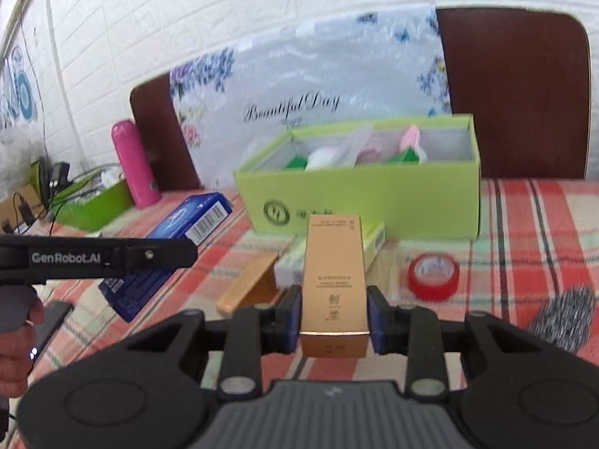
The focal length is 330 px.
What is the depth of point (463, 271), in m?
0.286
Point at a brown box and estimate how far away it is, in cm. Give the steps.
Position in the image: (335, 305)
Edge pixels: (303, 285), (365, 286)
Apparent span = √((365 − 303)² + (286 − 285)²) = 62 px
Actual span ≈ 2.6 cm
Distance from the camera = focal length × actual span / apparent span = 330 × 2.6 / 62 = 13.8 cm
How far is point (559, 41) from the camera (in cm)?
30.1
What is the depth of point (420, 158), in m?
0.369
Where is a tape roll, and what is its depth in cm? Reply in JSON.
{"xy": [434, 272], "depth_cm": 27.2}
